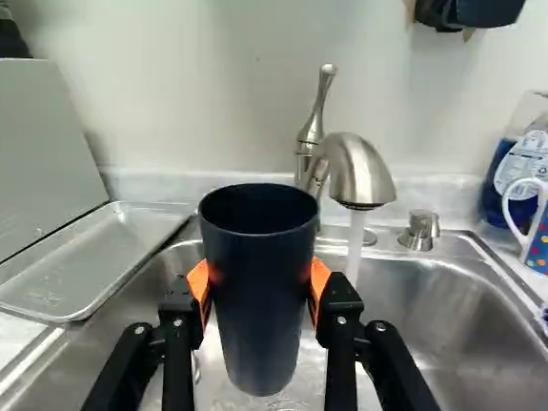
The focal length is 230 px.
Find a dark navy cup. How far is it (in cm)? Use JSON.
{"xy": [273, 277], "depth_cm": 12.0}
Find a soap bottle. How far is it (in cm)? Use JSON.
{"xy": [512, 153], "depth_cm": 34.9}
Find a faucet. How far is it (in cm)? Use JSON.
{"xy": [361, 185], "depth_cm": 18.1}
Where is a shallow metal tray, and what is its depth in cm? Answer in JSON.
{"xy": [56, 281], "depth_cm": 36.3}
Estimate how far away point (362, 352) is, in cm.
11.4
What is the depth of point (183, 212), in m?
0.542
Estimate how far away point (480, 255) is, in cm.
37.7
